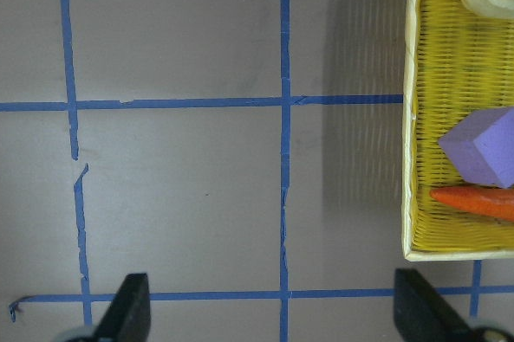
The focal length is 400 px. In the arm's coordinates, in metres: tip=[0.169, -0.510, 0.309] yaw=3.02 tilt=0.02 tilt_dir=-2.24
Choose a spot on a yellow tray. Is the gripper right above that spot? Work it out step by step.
Yellow tray: pixel (459, 55)
Spot straight below the gripper: (249, 162)
Gap right in the image ≈ 0.236 m
Gap up in the image ≈ 0.115 m
Image right, in the arm's axes = (cos(yaw), sin(yaw)) = (cos(3.02), sin(3.02)) = (-0.993, 0.121)
Image up, in the arm's axes = (-sin(yaw), cos(yaw)) = (-0.121, -0.993)
Move = gap right * image right + gap up * image up = 0.236 * (-0.993, 0.121) + 0.115 * (-0.121, -0.993) = (-0.248, -0.086) m
Target = tip + move = (0.169, -0.510) + (-0.248, -0.086) = (-0.079, -0.596) m
Length of the move = sqrt((-0.248)^2 + (-0.086)^2) = 0.262 m
Lined up (within 0.02 m)? 0.262 >= 0.02, so no
